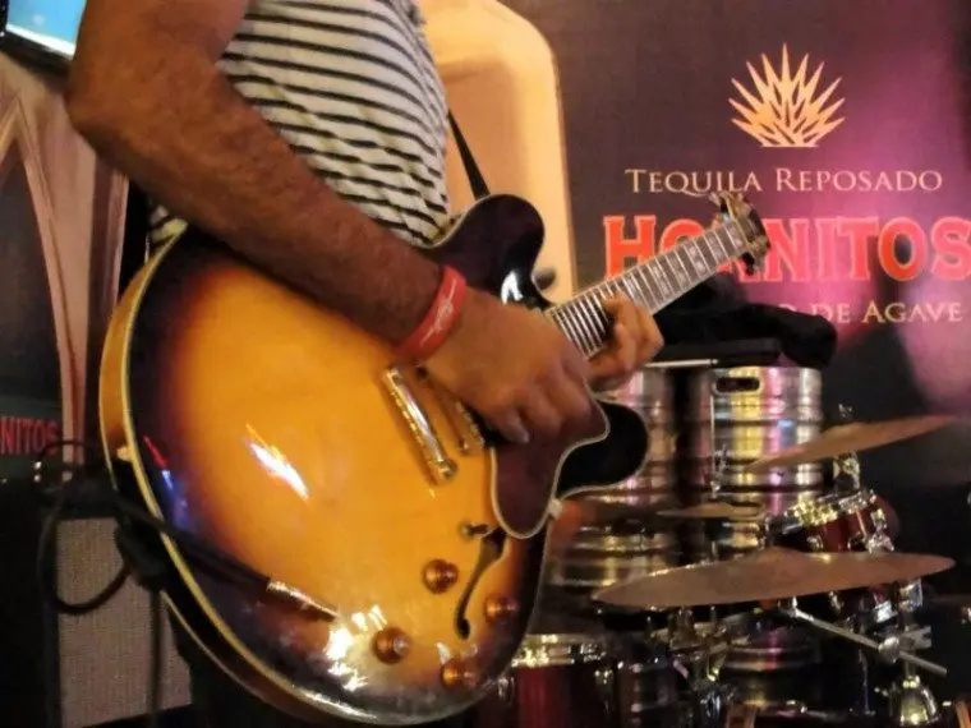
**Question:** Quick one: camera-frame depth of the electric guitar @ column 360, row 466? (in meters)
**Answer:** 1.91 m

